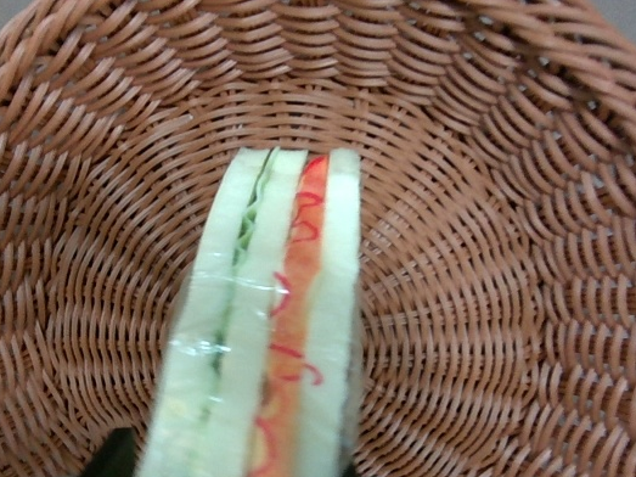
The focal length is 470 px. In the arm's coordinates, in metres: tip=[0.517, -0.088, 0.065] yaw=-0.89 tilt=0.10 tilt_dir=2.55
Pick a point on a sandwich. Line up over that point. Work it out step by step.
Sandwich: pixel (262, 365)
Where the gripper would land: (229, 448)
Gap right in the picture ~ 0.015 m
Gap up in the picture ~ 0.041 m
Picture right, in the arm's axes = (cos(yaw), sin(yaw)) = (cos(-0.89), sin(-0.89)) = (0.629, -0.777)
Picture up, in the arm's axes = (-sin(yaw), cos(yaw)) = (0.777, 0.629)
Move = gap right * picture right + gap up * picture up = 0.015 * (0.629, -0.777) + 0.041 * (0.777, 0.629) = (0.041, 0.014) m
Goal = tip + move = (0.517, -0.088) + (0.041, 0.014) = (0.558, -0.074) m
Distance to move = sqrt(0.041**2 + 0.014**2) = 0.043 m
Lined up to begin with (within 0.02 m)? 0.043 >= 0.02, so no
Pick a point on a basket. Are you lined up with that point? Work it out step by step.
Basket: pixel (56, 241)
Where the gripper would land: (229, 448)
Gap right in the picture ~ -0.084 m
Gap up in the picture ~ 0.068 m
Picture right, in the arm's axes = (cos(yaw), sin(yaw)) = (cos(-0.89), sin(-0.89)) = (0.629, -0.777)
Picture up, in the arm's axes = (-sin(yaw), cos(yaw)) = (0.777, 0.629)
Move = gap right * picture right + gap up * picture up = -0.084 * (0.629, -0.777) + 0.068 * (0.777, 0.629) = (0.000, 0.108) m
Goal = tip + move = (0.517, -0.088) + (0.000, 0.108) = (0.517, 0.020) m
Distance to move = sqrt(0.000**2 + 0.108**2) = 0.108 m
Lined up (within 0.02 m)? 0.108 >= 0.02, so no
